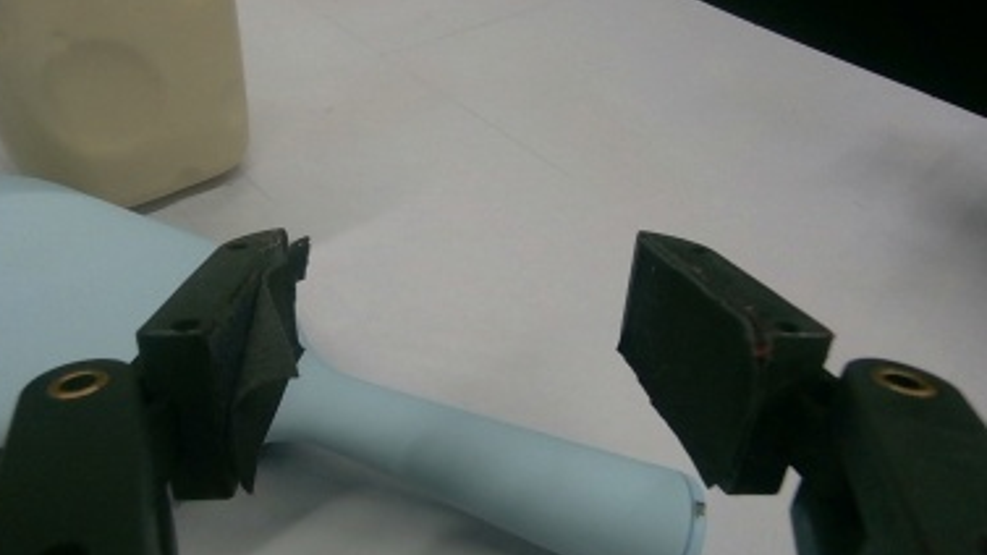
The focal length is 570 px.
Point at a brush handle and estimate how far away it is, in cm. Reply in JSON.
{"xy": [606, 509], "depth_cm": 13.1}
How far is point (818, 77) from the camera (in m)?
0.38
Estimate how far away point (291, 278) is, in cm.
10.7
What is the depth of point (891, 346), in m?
0.22
